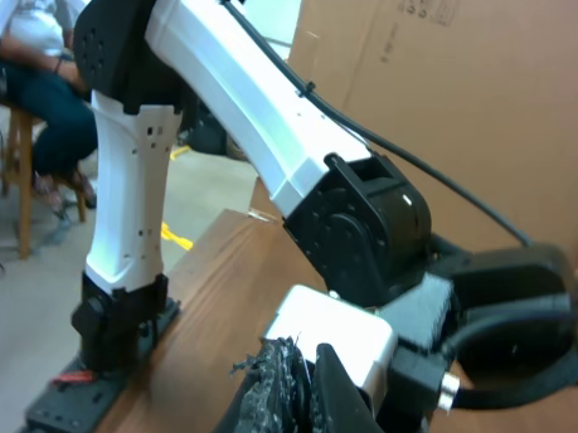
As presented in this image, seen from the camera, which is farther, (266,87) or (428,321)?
(266,87)

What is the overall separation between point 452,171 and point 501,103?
0.585ft

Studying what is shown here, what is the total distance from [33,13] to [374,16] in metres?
1.490

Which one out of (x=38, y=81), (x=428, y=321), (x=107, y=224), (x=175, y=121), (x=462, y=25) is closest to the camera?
(x=428, y=321)

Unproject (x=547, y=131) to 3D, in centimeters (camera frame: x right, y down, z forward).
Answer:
(57.2, -18.8, 87.0)

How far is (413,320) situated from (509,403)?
91 mm

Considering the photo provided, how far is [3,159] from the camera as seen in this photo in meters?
2.300

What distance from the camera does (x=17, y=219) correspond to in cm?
236.8

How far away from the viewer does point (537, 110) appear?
2.807ft

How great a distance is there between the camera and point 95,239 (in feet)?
1.434

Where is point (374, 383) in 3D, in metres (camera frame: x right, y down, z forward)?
(0.026, 0.050, 0.121)

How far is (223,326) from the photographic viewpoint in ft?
2.168

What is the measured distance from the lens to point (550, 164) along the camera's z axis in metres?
0.894

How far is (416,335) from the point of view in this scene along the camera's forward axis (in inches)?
5.14

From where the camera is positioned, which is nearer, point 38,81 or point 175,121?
point 175,121

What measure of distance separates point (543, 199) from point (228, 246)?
736 millimetres

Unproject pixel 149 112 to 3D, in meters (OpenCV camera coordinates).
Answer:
(-0.120, -0.090, 0.358)

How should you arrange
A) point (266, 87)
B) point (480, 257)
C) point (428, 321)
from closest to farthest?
point (428, 321) < point (480, 257) < point (266, 87)

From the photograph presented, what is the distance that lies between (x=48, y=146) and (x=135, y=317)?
1.734 meters

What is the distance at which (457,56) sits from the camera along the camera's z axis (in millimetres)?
832

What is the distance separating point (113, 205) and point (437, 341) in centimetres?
35.6

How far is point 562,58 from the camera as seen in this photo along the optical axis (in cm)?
81.1

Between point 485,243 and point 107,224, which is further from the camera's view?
point 485,243
